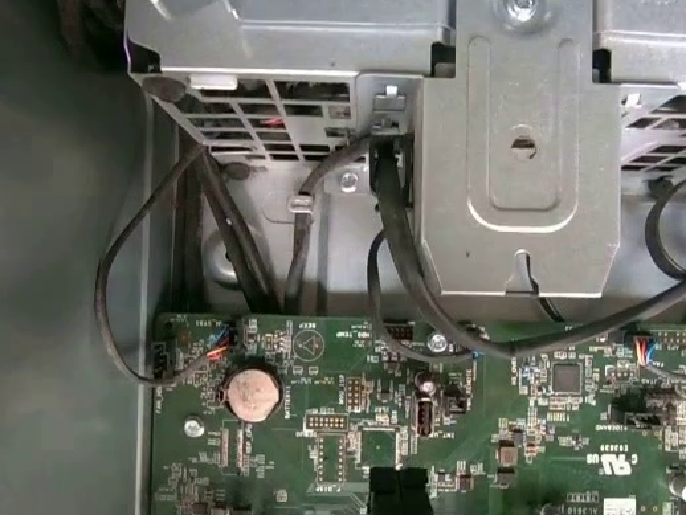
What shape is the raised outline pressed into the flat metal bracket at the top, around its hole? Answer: It is a U shape with a rounded bottom.
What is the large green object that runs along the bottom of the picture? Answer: A circuit board
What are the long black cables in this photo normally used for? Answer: They carry power or data signals between electronic components.
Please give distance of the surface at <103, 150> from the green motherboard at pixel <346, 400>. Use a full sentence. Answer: The estimated distance from the green motherboard at pixel <346, 400> to the surface at <103, 150> is 12.3 centimeters.
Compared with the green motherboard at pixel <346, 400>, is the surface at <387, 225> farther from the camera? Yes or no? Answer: no
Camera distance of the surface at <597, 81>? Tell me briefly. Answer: The depth at the surface at <597, 81> is 13.1 centimeters.
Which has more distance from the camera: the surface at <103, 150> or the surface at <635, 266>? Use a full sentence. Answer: Of the surface at <635, 266> and the surface at <103, 150>, the one sitting further away is the surface at <635, 266>.
